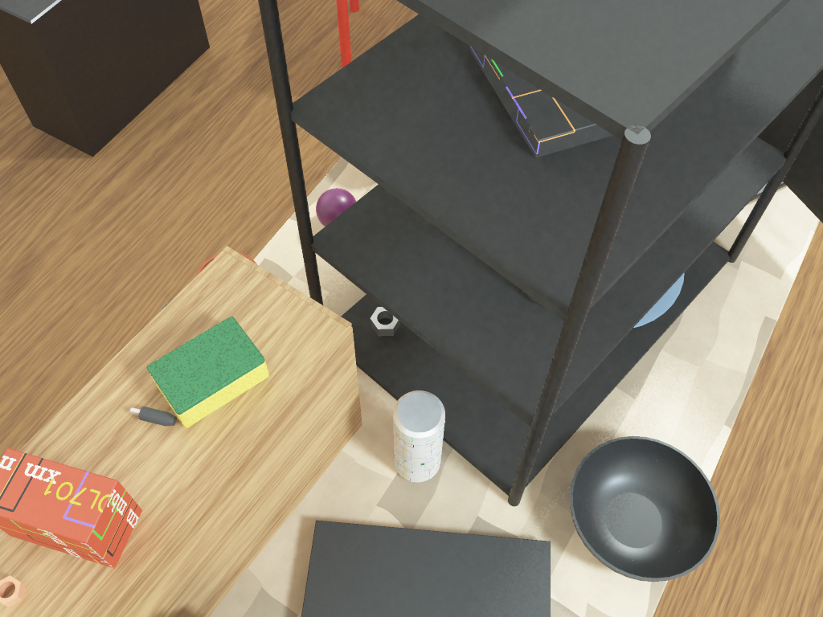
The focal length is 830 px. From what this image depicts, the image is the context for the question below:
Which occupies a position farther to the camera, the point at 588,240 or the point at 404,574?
the point at 404,574

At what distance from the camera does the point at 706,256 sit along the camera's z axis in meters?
1.10

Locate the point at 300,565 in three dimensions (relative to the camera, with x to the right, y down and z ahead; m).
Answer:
(-0.119, 0.276, 0.894)

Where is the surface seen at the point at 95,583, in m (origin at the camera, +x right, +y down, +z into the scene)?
(-0.252, 0.219, 0.664)

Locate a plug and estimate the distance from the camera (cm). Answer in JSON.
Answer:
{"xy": [154, 416], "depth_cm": 72.8}

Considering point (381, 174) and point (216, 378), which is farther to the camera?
point (216, 378)

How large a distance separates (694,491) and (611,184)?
551 mm

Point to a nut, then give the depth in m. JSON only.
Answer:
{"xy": [383, 328], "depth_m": 1.021}

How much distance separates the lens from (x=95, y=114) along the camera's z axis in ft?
7.07

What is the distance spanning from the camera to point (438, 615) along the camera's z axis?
84.6cm

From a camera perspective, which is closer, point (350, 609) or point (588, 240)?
point (588, 240)

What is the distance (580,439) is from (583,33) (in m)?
0.59

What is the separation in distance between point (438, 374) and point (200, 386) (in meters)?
0.36

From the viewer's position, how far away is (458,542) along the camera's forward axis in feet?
2.91

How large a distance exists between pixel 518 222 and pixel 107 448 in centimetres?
40.3

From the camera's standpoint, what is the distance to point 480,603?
2.798ft

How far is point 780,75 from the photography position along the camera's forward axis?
740 millimetres

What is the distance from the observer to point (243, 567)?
2.880ft

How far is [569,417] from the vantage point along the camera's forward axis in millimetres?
978
